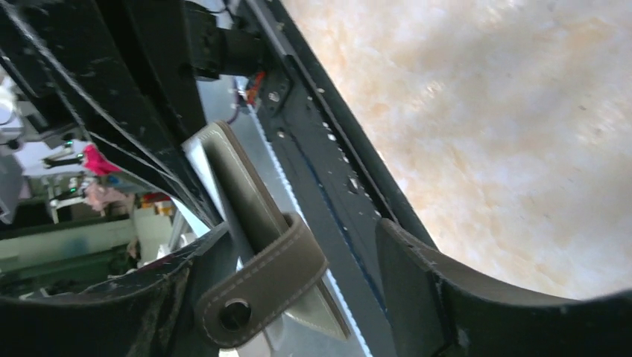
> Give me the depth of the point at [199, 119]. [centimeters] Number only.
15
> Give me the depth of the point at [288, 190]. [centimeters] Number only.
47
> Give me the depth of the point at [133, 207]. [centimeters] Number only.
424
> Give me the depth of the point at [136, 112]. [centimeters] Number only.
13
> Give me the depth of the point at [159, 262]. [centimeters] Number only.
9
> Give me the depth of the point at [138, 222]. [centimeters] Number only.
424
